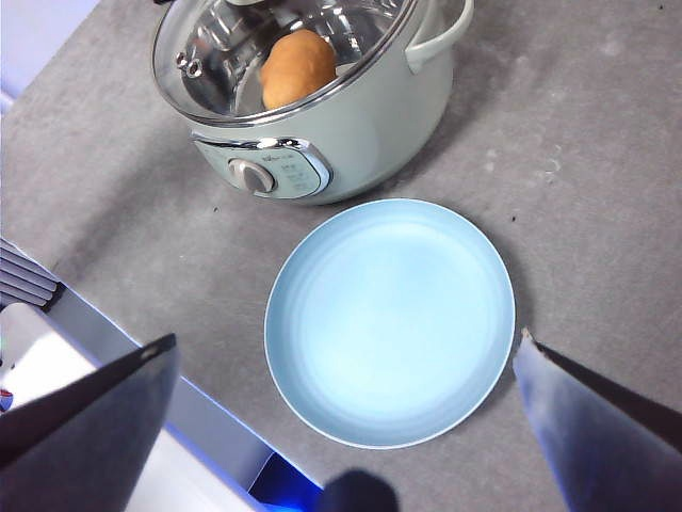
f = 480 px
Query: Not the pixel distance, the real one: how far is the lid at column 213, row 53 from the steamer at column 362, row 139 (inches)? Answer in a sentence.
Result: The distance from the lid at column 213, row 53 to the steamer at column 362, row 139 is 6.7in.
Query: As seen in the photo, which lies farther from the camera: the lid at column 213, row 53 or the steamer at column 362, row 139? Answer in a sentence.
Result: Of the pair the lid at column 213, row 53 and the steamer at column 362, row 139, the one farther out is the lid.
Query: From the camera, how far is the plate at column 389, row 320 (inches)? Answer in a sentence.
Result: The plate at column 389, row 320 is at a depth of 15.4in.
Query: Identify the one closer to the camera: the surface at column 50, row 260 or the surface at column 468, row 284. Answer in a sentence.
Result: Between the surface at column 50, row 260 and the surface at column 468, row 284, the one closer to the camera is the surface at column 468, row 284.
